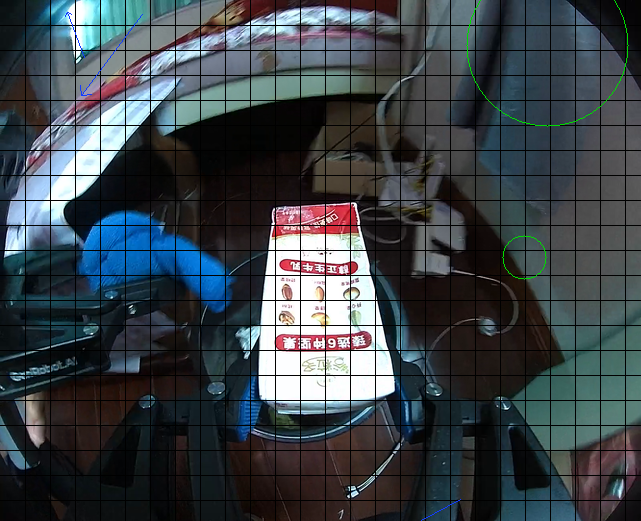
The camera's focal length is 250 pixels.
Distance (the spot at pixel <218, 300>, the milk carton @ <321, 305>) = 48 millimeters
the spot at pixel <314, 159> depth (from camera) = 667 millimeters
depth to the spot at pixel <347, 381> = 80 millimeters
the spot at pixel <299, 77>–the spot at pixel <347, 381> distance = 765 millimeters
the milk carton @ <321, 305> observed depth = 103 millimeters
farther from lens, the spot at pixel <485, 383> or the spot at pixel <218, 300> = the spot at pixel <485, 383>
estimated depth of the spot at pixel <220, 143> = 890 millimeters
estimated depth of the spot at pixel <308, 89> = 583 millimeters
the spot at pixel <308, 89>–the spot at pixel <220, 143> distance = 506 millimeters
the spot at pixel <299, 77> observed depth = 537 millimeters
